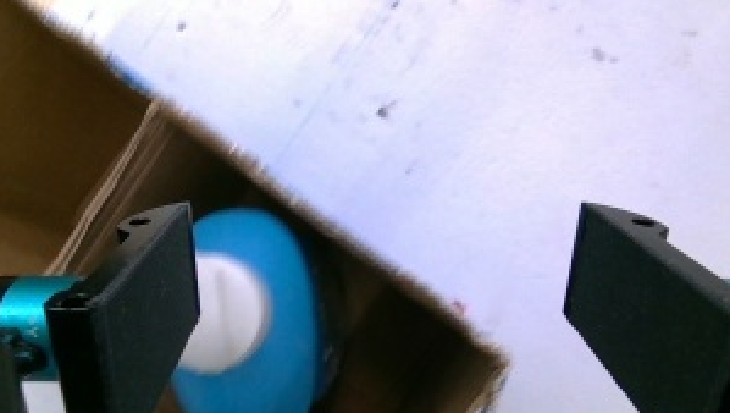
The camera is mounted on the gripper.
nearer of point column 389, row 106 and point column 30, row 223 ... Point column 30, row 223.
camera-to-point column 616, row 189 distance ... 0.340 metres.
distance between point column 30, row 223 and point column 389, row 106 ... 0.227 metres.
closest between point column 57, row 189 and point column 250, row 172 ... Point column 250, row 172.
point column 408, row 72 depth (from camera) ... 0.356 metres.
